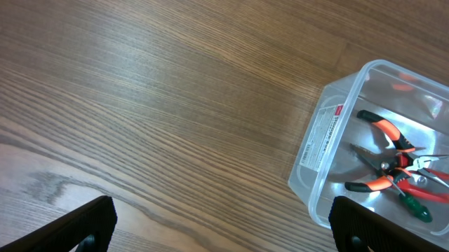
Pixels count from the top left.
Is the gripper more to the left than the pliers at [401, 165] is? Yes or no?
Yes

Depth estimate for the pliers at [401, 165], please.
Approximately 31.9 cm

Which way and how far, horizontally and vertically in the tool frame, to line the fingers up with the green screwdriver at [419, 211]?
Right by 28.3 cm, then down by 18.1 cm

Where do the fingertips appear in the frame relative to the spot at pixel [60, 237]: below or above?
Above

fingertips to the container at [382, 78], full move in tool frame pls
Right by 18.3 cm, then up by 0.8 cm, then forward by 18.9 cm

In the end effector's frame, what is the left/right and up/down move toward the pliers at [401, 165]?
Right by 25.1 cm, then down by 11.7 cm

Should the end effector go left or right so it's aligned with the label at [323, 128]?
Right

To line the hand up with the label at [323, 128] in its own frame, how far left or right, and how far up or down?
Right by 11.7 cm, then down by 4.7 cm

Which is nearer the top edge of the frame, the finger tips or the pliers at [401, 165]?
The pliers at [401, 165]

